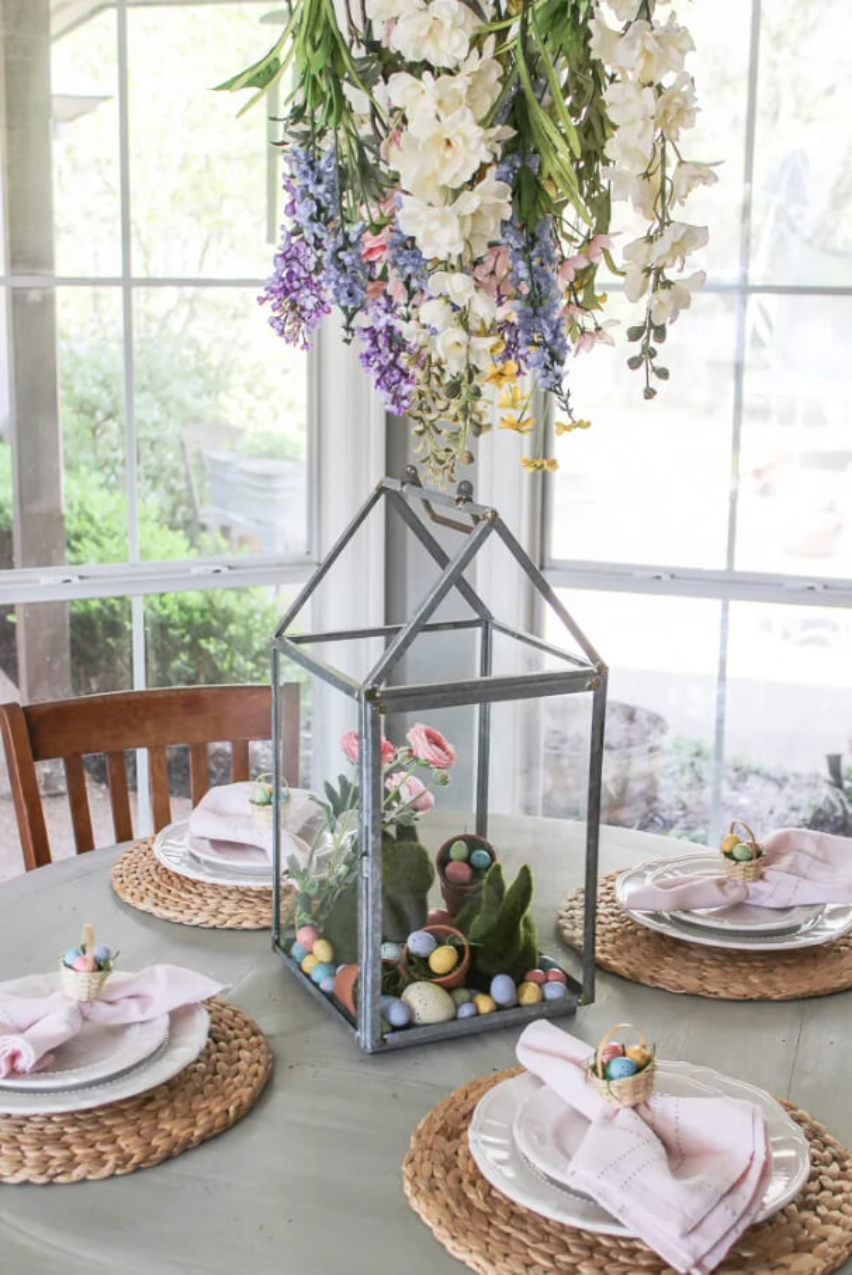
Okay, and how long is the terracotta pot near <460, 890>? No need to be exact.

0.1 m

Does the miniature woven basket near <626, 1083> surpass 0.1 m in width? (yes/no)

no

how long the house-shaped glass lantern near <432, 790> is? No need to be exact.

0.6 m

